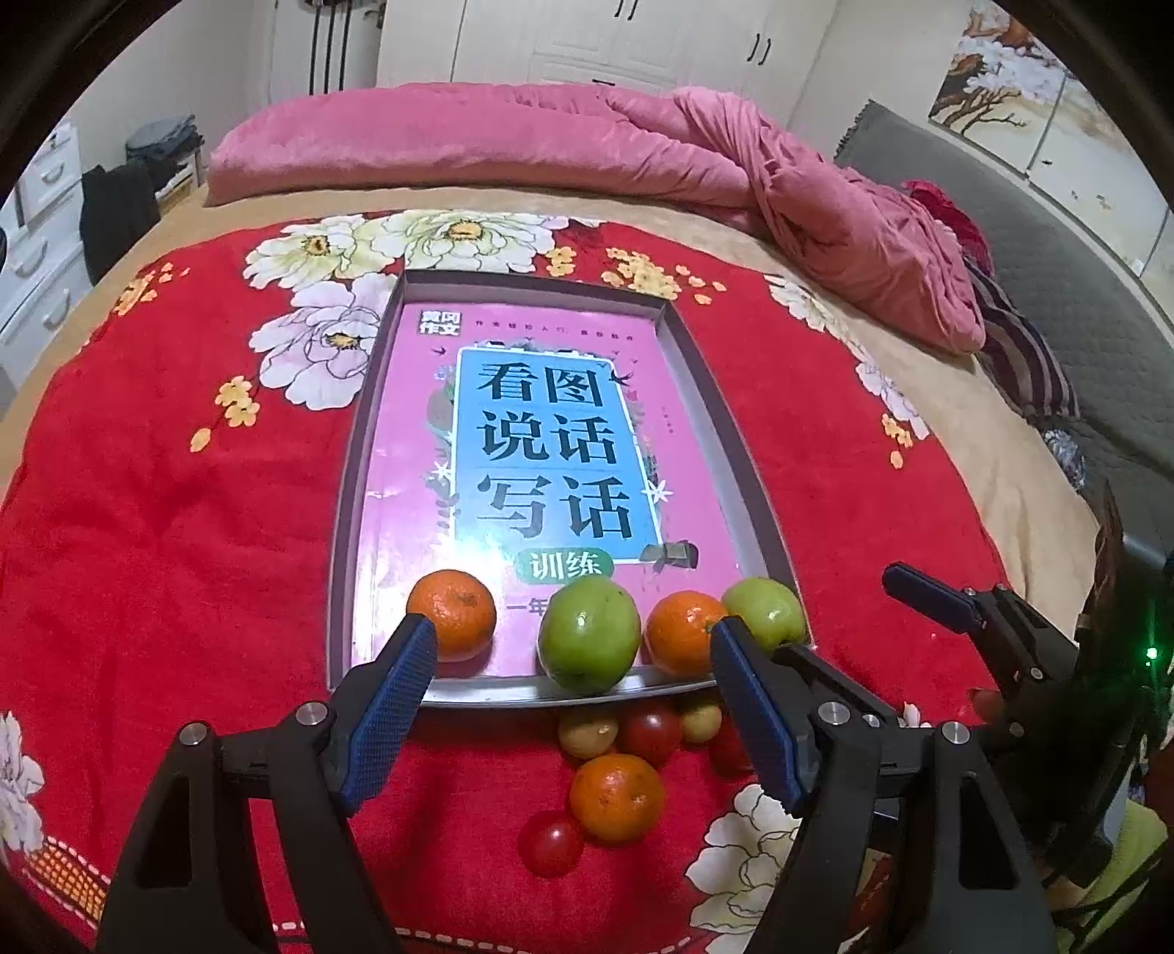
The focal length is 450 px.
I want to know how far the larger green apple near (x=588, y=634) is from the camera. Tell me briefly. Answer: Somewhere near 175 mm.
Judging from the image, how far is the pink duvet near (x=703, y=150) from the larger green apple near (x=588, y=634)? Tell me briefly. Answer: It comes to 831 mm.
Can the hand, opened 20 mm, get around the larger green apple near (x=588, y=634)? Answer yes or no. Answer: No.
